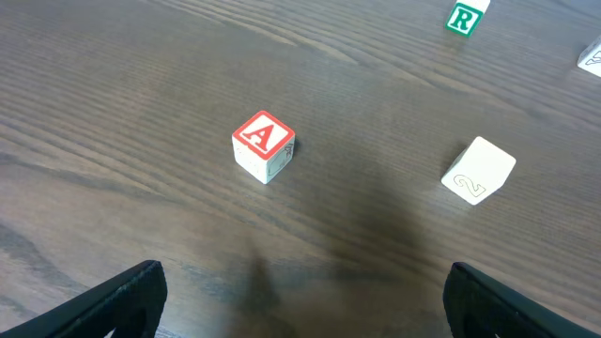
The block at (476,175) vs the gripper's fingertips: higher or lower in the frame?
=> higher
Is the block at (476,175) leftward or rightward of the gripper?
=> right
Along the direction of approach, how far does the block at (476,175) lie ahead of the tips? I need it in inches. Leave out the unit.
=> 4.3
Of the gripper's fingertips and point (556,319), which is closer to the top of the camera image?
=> the gripper's fingertips
